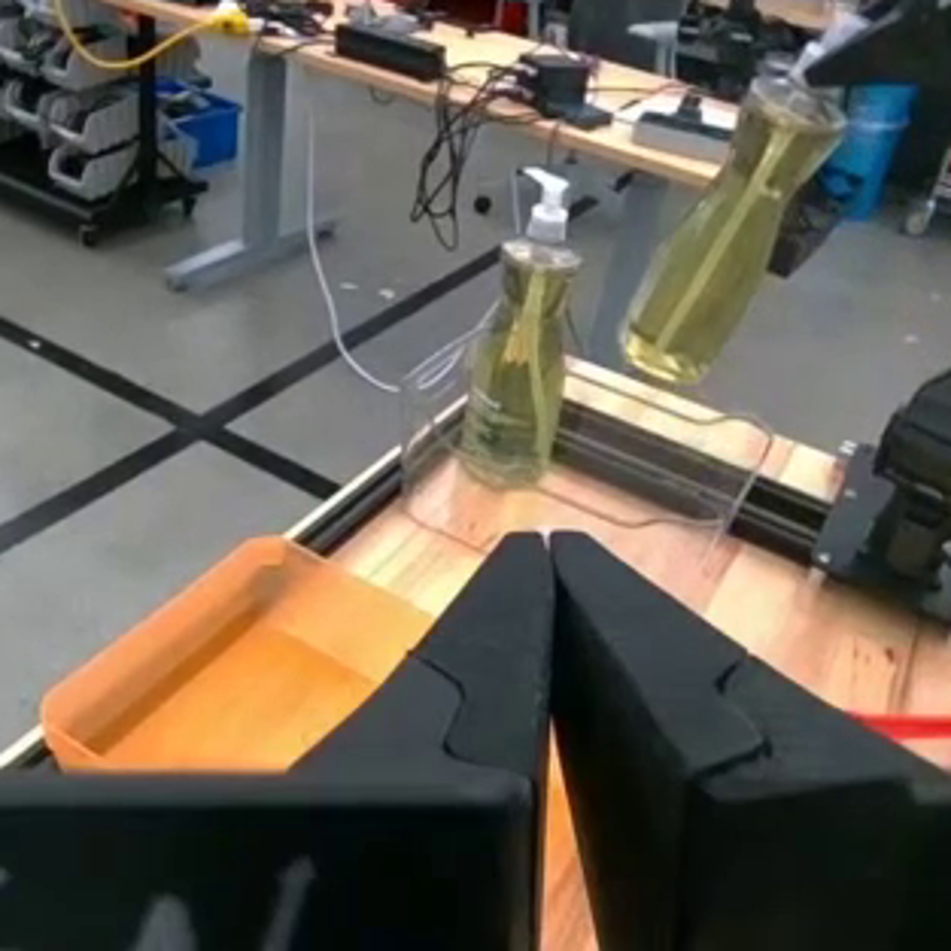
Operator: How wide must the gripper open to fit around the bottle at (709, 265) in meters?
Robot: 0.060 meters
Operator: What is the true length of the bottle at (709, 265), not its size in pixels in meters?
Robot: About 0.208 meters.
